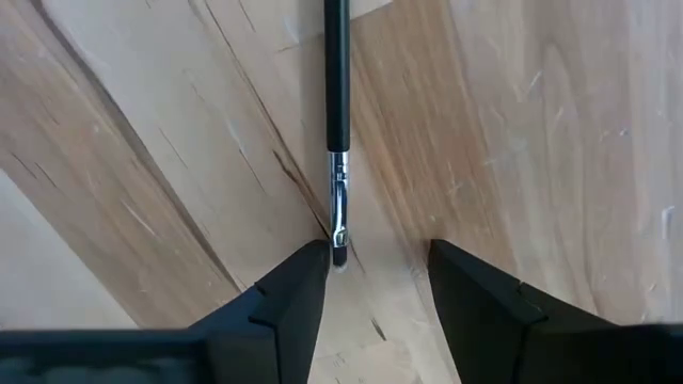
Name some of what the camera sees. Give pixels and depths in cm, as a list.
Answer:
- black-handled brush (336, 96): 7.8 cm

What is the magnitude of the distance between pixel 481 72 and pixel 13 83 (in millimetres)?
109

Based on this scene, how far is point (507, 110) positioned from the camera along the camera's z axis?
0.081m

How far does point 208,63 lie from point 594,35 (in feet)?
0.279

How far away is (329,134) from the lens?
3.25 inches

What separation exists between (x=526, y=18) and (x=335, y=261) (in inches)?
2.96

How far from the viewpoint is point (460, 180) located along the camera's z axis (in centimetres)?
8.9

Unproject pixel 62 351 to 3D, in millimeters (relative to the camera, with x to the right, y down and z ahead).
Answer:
(-28, 16, 34)

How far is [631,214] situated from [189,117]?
11.7 cm

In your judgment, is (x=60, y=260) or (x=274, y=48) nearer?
(x=274, y=48)

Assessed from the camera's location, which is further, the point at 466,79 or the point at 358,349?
the point at 358,349

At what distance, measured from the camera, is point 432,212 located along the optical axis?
0.093 metres

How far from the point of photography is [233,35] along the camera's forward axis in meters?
0.076

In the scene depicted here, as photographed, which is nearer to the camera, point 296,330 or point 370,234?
point 296,330

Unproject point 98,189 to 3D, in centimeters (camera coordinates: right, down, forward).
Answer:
(-6.8, -0.1, 9.2)

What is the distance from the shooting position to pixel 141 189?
9.2 centimetres

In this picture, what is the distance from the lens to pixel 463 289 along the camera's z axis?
0.261ft

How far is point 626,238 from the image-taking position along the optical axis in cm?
9.5
